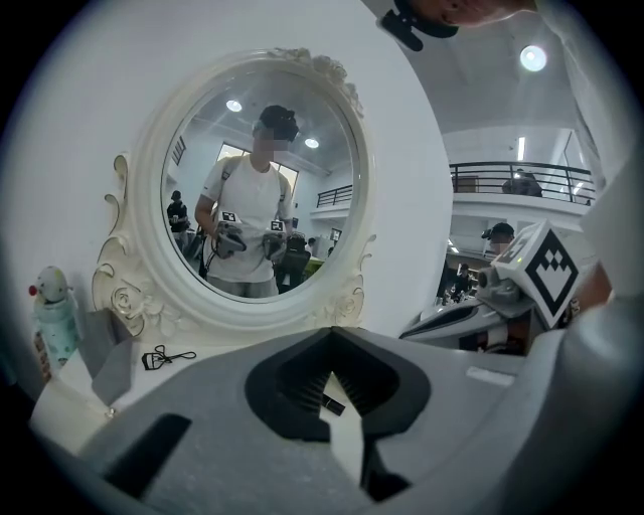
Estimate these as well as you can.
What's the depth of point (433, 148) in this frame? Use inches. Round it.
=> About 32in.
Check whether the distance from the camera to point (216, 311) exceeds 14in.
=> No
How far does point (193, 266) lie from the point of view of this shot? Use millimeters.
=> The camera is 235mm from point (193, 266).
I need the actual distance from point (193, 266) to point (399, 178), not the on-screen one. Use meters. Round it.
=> That's roughly 0.72m.
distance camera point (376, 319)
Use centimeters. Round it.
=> Around 63cm.
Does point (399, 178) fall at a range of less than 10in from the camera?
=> No
